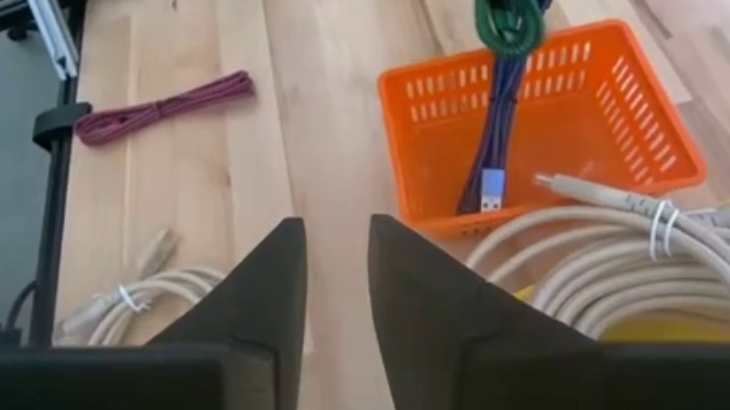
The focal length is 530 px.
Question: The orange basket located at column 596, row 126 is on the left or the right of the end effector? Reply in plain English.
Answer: Compared with the jaws, the orange basket is off to the right.

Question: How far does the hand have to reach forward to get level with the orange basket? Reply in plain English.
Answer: The remaining forward travel before the fingers are even with the orange basket is 23.0 cm.

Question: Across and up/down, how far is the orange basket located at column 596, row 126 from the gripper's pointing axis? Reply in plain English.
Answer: To line the gripper up with the orange basket located at column 596, row 126 in its own frame, it should move 19.1 cm to the right and 5.0 cm down.

